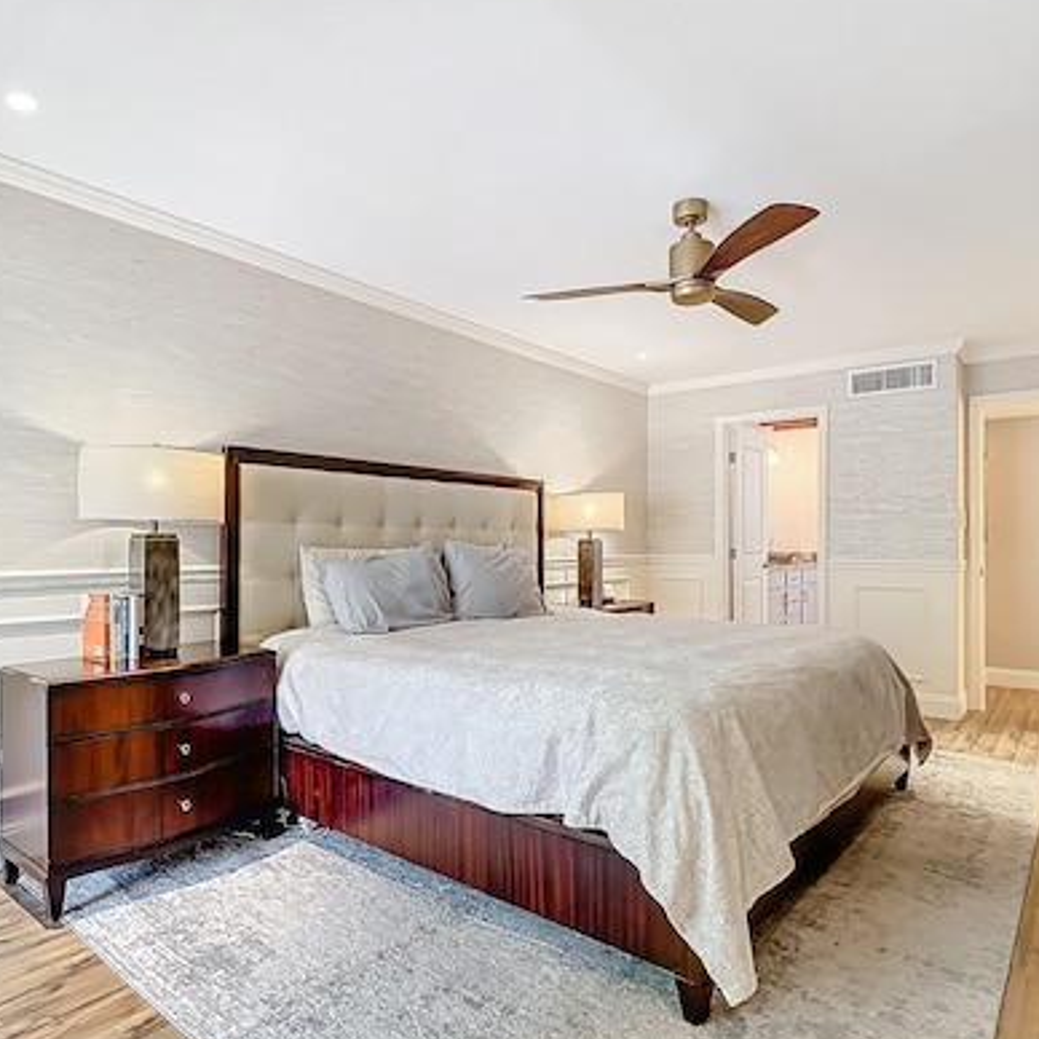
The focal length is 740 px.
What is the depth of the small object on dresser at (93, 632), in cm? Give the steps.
Opposite edges: (95, 591), (95, 663)
True span ≈ 25.8 cm
Span in the image = 663 − 591 = 72 px
Distance from the camera = focal length × true span ÷ span in the image = 740 × 25.8 ÷ 72 = 265.2 cm
